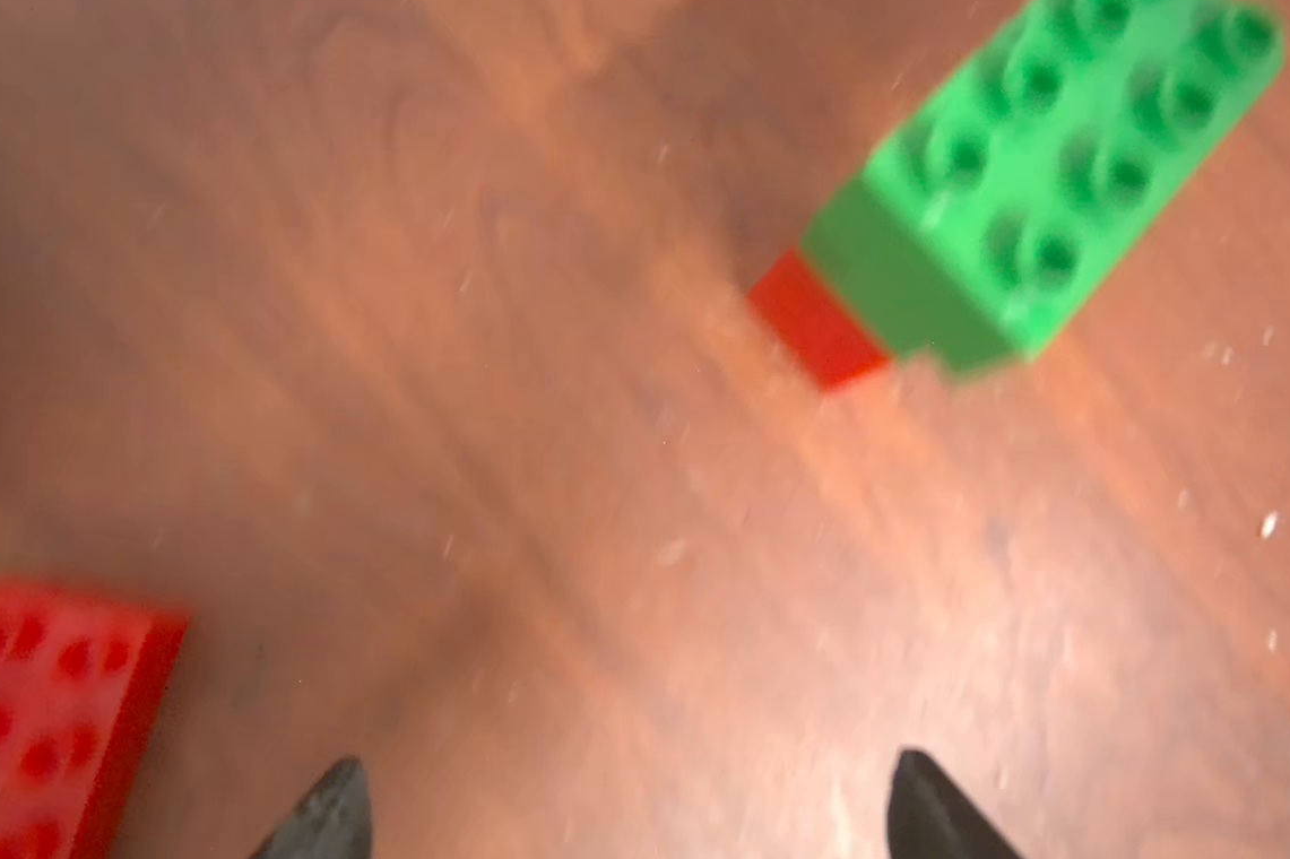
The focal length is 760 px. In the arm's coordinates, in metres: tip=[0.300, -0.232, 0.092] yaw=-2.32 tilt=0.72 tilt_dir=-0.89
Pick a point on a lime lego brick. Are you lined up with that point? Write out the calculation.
Lime lego brick: pixel (1011, 192)
Spot straight below the gripper: (596, 674)
Error right in the image ≈ 0.046 m
Error up in the image ≈ 0.068 m
Image right, in the arm's axes = (cos(yaw), sin(yaw)) = (cos(-2.32), sin(-2.32)) = (-0.681, -0.732)
Image up, in the arm's axes = (-sin(yaw), cos(yaw)) = (0.732, -0.681)
Move = error right × image right + error up × image up = 0.046 × (-0.681, -0.732) + 0.068 × (0.732, -0.681) = (0.018, -0.080) m
Goal = tip + move = (0.300, -0.232) + (0.018, -0.080) = (0.318, -0.312) m
Length of the move = √(0.018² + (-0.080)²) = 0.082 m
Lined up (within 0.02 m)? 0.082 ≥ 0.02, so no
